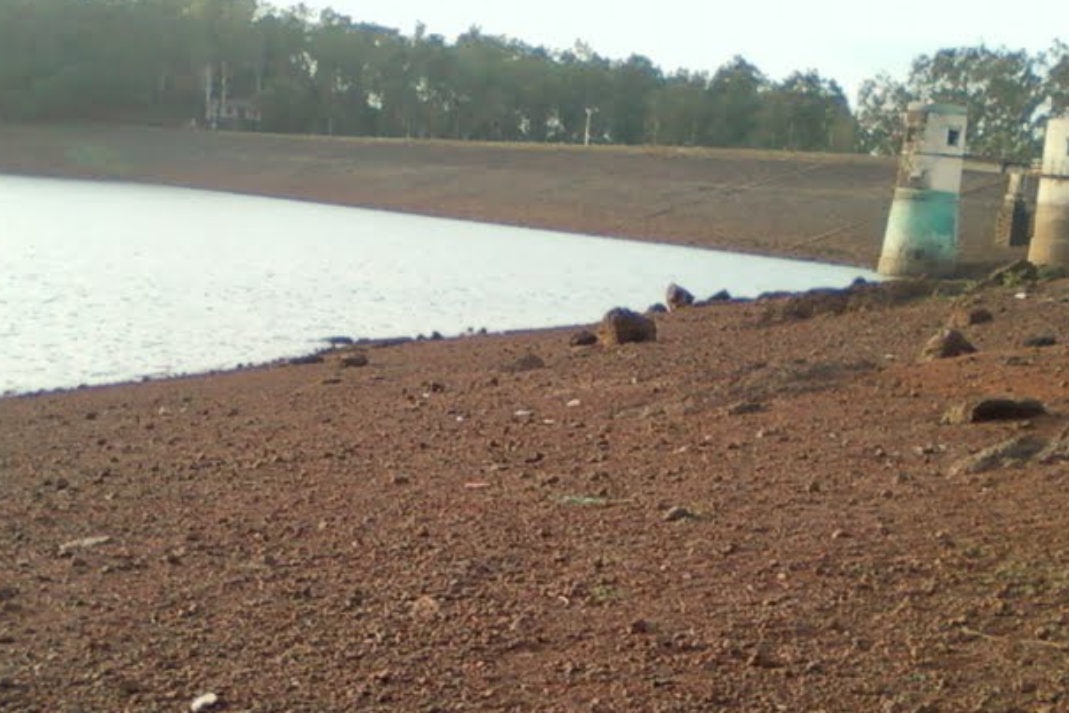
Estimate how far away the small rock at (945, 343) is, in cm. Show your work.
Opposite edges: (921, 353), (971, 342)
Physical size: about 37.3 cm
Size in the image = sqrt((971 - 921)^2 + (353 - 342)^2) = 51 px
Focal length: about 1630 px
Depth = focal length * physical size / size in the image = 1630 * 37.3 / 51 = 1192.1 cm
